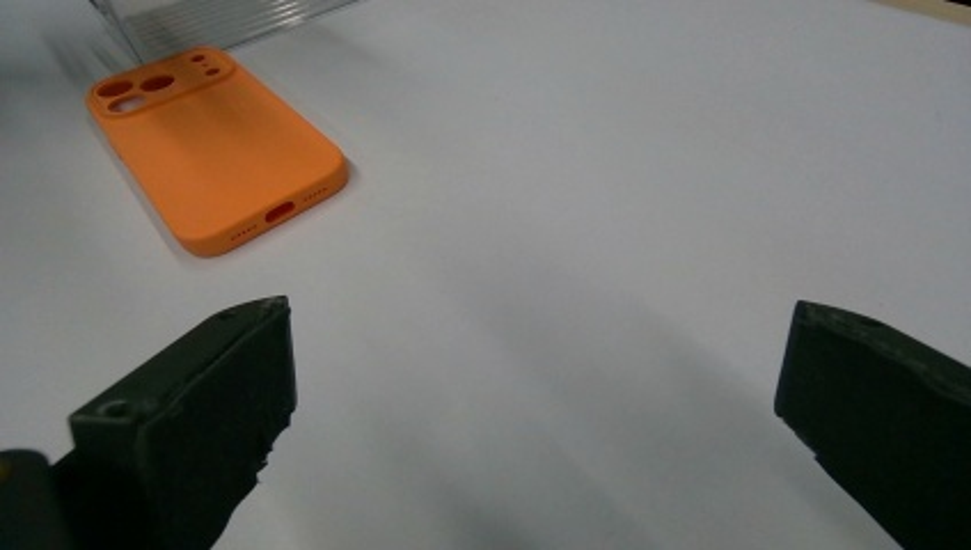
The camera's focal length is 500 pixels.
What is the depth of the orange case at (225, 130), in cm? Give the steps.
Physical size ≈ 7.7 cm
Edge pixels: (142, 186), (278, 96)
Size in the image = sqrt((278 - 142)^2 + (186 - 96)^2) = 163 px
Depth = focal length * physical size / size in the image = 500 * 7.7 / 163 = 23.6 cm
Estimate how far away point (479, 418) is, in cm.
15.0
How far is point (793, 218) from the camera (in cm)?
19.4
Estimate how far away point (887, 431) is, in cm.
6.9
